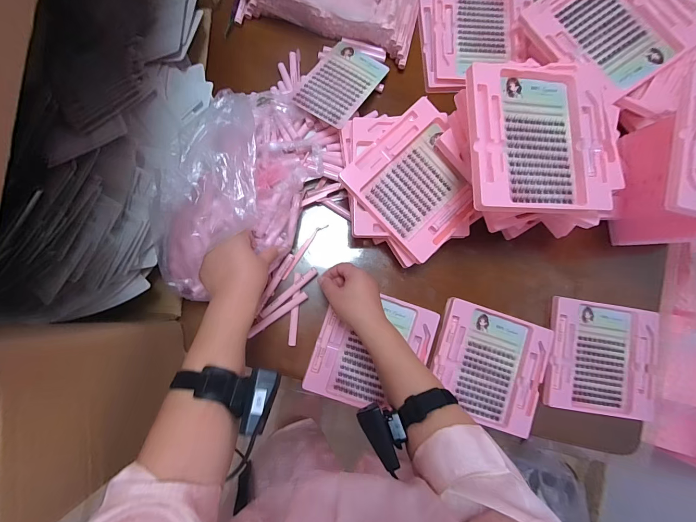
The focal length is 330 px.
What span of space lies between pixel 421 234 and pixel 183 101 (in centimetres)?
43.4

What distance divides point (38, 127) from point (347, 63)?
47.7 centimetres

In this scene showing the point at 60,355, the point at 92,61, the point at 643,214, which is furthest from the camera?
the point at 643,214

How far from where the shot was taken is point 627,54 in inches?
21.63

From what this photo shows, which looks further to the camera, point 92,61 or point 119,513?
point 92,61

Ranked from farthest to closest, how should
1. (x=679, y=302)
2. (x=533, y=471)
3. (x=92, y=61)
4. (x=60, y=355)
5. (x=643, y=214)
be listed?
(x=533, y=471) > (x=679, y=302) > (x=643, y=214) > (x=92, y=61) > (x=60, y=355)

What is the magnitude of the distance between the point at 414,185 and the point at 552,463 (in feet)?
4.362

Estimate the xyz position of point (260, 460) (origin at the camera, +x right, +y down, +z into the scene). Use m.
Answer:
(-0.153, 0.351, 0.586)

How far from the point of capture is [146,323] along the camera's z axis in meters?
0.526

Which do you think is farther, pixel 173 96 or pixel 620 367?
pixel 620 367

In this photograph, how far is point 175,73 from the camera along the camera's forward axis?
55.1cm

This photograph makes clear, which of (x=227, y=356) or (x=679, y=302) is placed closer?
(x=227, y=356)

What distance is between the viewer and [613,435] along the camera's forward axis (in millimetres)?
609

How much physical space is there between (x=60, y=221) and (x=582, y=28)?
84.3cm

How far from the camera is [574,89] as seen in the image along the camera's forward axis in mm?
455

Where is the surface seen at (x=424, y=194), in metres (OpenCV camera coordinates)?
(0.124, -0.108, 0.540)

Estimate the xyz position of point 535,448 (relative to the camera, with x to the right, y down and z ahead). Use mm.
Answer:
(735, 737, 1309)

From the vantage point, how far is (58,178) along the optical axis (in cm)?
43.7

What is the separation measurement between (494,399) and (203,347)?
0.497 metres

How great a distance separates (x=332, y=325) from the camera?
0.574m

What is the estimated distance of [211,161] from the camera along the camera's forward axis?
443mm

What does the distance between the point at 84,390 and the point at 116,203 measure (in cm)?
25.0

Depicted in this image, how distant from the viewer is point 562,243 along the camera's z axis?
63.1cm
